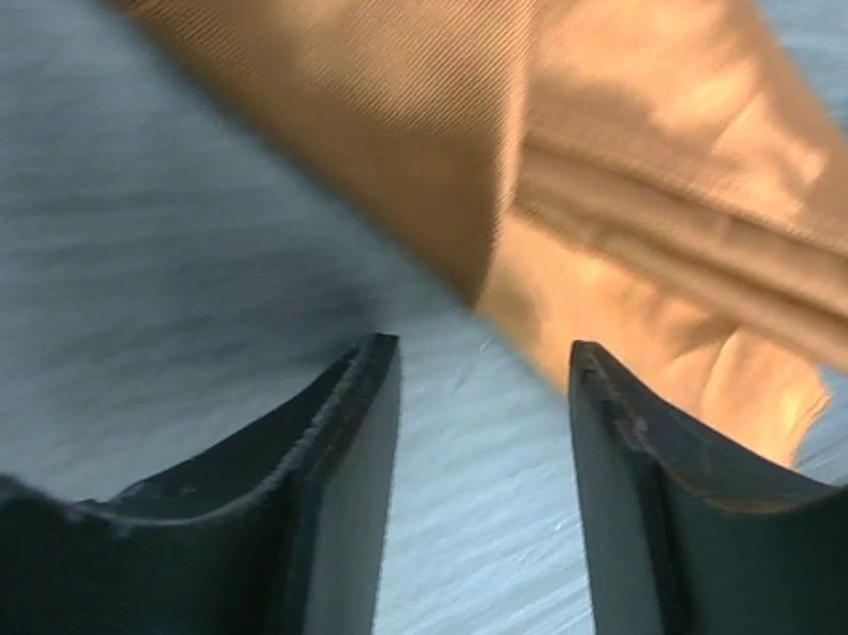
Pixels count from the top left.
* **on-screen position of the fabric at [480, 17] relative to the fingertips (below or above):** Above.
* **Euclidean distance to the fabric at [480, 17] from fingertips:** 0.070 metres.
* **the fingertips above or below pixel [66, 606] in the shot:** Above.
